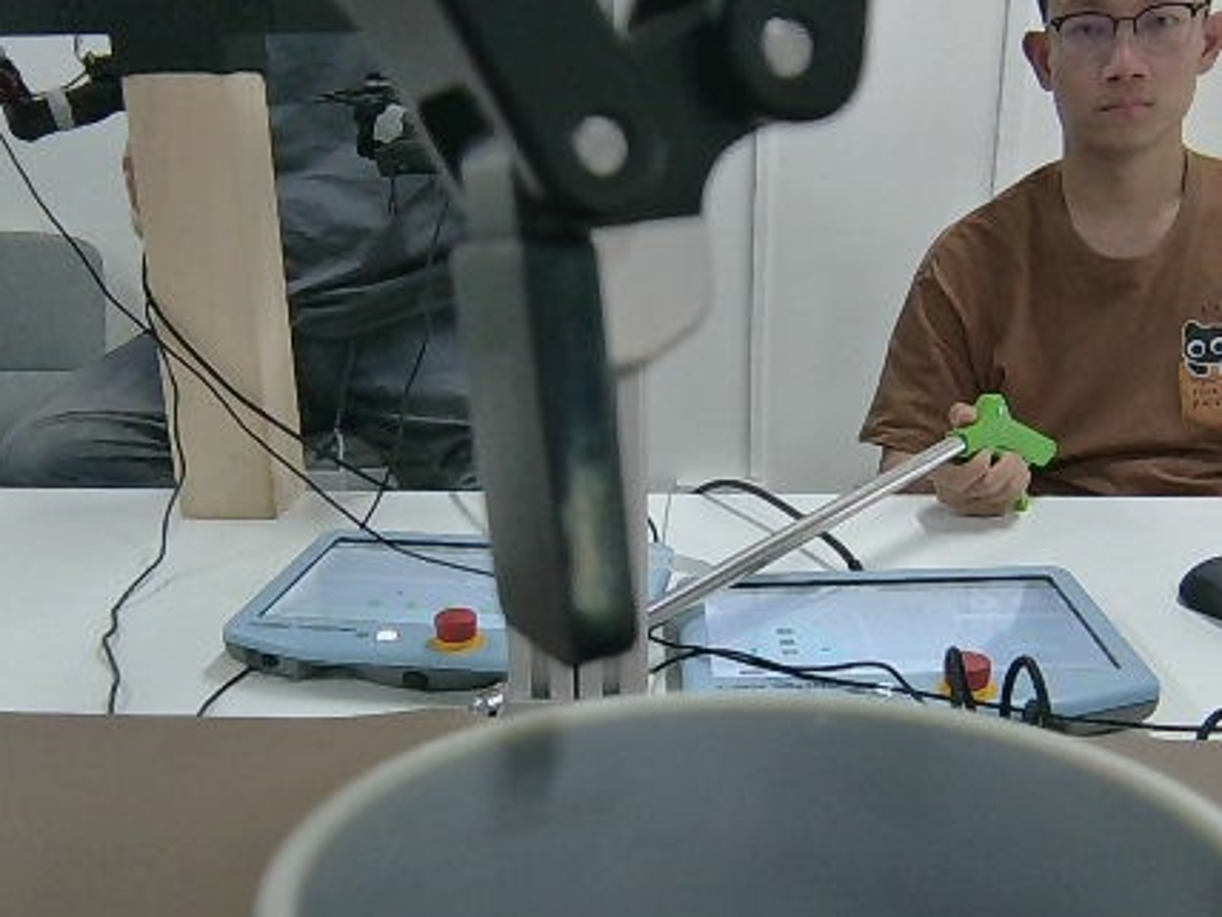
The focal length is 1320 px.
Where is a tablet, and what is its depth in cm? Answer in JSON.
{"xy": [812, 624], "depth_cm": 92.4}
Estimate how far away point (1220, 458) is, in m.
1.452
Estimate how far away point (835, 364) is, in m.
2.491
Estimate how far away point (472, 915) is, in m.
0.135
